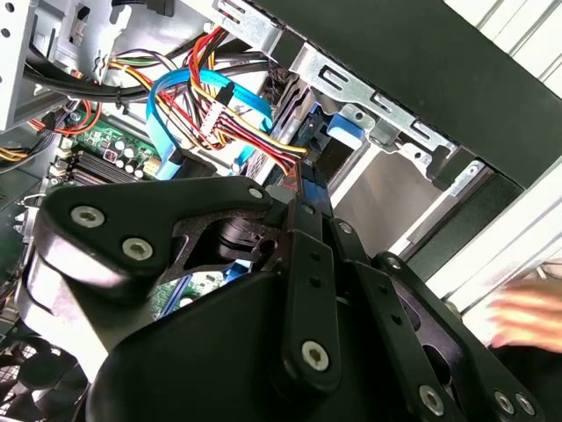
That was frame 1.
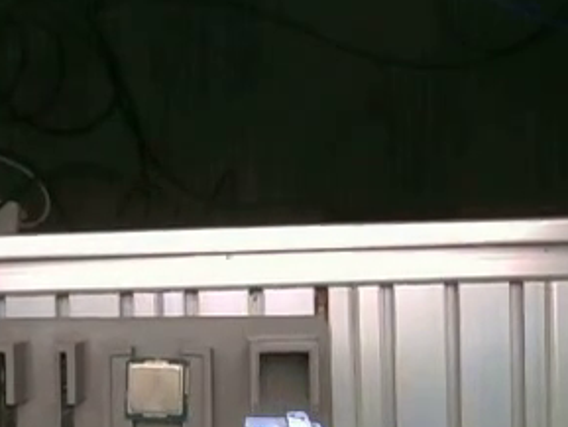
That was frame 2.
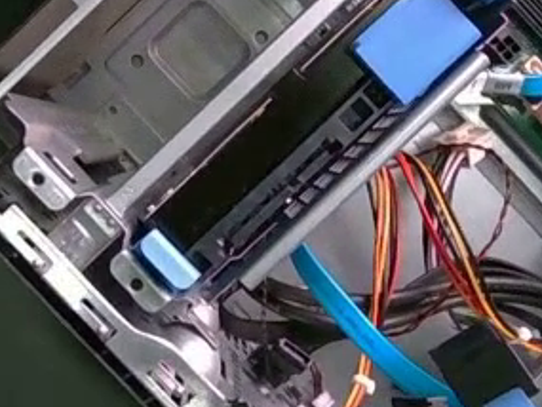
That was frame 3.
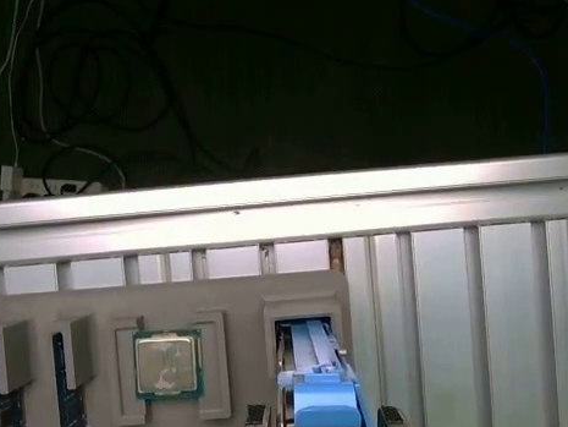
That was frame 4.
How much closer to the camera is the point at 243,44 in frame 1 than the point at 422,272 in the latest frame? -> 5.6 centimeters.
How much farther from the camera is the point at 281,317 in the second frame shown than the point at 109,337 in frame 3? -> 28.9 centimeters.
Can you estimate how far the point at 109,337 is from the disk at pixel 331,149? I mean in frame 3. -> 7.3 centimeters.
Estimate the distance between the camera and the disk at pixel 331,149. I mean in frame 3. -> 19.5 centimeters.
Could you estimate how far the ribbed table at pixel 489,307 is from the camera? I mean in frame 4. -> 27.9 centimeters.
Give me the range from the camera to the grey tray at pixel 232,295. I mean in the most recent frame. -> 27.5 centimeters.
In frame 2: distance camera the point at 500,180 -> 134.6 centimeters.
